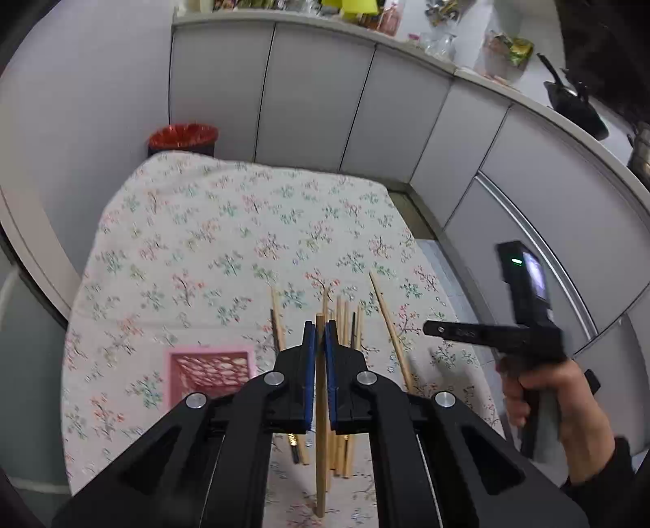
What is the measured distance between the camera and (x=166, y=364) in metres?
0.159

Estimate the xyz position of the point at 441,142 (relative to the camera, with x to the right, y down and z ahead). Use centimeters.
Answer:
(56.2, -58.2, 95.5)

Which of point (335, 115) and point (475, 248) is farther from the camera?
point (335, 115)

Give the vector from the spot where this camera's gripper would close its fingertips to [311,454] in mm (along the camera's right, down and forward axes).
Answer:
(-9, 166, 85)

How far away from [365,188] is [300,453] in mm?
560

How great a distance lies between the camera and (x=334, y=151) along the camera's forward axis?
1057 millimetres

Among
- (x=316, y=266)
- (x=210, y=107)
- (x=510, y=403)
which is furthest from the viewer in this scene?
(x=210, y=107)

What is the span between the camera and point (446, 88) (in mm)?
826

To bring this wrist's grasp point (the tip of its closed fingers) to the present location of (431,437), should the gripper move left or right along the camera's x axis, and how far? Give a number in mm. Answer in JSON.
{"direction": "right", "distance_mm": 33}

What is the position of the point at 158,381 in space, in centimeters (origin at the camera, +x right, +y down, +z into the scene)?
(-19.0, 13.2, 22.6)

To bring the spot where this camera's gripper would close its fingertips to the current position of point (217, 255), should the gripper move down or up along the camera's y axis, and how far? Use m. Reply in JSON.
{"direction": "up", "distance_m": 0.055}

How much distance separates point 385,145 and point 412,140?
0.145m

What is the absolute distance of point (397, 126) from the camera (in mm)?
982

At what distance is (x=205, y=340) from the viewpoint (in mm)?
279

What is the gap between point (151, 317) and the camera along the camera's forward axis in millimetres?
274

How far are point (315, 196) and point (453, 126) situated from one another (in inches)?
32.89

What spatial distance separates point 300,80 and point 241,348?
99.6 cm

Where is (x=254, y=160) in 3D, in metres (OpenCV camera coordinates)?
(-0.297, -0.487, 1.026)

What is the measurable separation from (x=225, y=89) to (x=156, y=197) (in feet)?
2.174

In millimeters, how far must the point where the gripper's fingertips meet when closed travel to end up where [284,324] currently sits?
199

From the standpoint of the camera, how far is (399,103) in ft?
2.935

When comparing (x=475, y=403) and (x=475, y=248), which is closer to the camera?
(x=475, y=403)

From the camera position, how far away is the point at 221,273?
1.138ft

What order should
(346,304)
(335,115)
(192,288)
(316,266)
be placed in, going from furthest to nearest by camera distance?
(335,115)
(316,266)
(346,304)
(192,288)

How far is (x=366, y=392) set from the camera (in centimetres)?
7.2

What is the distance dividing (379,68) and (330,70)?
20.7cm

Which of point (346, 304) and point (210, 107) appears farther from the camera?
point (210, 107)
